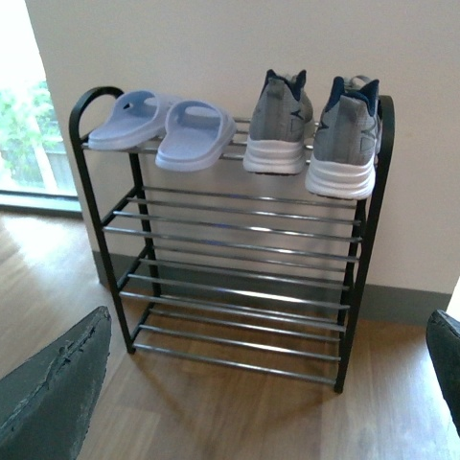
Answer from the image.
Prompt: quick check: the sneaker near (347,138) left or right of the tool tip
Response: Right, no doubt.

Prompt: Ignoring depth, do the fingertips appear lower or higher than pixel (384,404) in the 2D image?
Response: In the 2D image, the fingertips appear higher than pixel (384,404).

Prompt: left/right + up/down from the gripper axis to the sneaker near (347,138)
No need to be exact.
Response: Move the gripper 0.12 m to the right and 0.05 m down.

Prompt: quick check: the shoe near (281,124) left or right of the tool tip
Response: Right, no doubt.

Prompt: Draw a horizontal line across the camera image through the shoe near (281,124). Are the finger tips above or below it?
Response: The finger tips appear below the shoe near (281,124) in the camera image.

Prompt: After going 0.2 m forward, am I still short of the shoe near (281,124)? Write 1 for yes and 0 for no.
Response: 1

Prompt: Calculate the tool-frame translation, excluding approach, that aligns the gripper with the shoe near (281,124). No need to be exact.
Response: The sideways and vertical offset from the gripper's axis to the shoe near (281,124) is 0.05 m to the right and 0.05 m down.

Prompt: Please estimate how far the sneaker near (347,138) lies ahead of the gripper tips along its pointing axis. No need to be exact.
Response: Close to 0.36 m.

